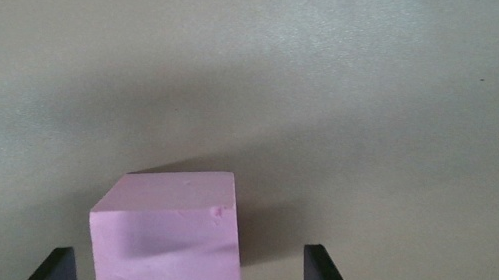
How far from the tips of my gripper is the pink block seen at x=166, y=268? About 1.5 cm.
